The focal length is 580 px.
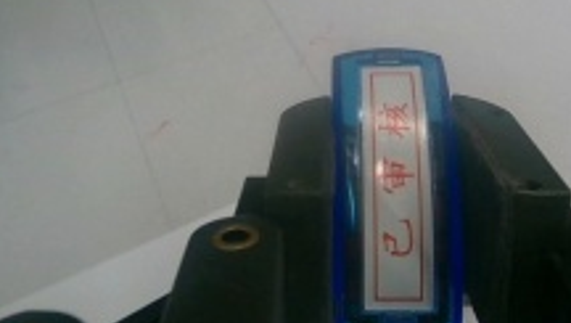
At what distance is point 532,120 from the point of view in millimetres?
274

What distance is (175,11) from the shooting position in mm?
335

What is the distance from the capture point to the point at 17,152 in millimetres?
289

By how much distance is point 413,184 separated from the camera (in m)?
0.089

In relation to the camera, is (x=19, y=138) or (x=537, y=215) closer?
(x=537, y=215)

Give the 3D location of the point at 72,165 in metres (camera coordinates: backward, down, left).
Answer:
(-0.282, 0.001, 0.099)

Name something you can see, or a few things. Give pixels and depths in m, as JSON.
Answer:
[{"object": "stamp", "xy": [397, 194], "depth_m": 0.089}]

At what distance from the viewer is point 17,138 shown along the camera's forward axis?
0.962ft

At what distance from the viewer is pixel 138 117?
0.295 meters

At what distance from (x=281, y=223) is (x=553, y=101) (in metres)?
0.247

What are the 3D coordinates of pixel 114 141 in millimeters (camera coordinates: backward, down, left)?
(-288, -10, 82)

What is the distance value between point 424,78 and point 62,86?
257mm

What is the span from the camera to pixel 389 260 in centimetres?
8.7

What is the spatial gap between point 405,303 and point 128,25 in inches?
11.22

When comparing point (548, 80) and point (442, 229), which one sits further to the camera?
point (548, 80)

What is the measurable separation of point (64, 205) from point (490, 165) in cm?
23.1

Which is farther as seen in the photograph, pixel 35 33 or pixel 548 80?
pixel 35 33

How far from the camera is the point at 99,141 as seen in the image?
0.289 m
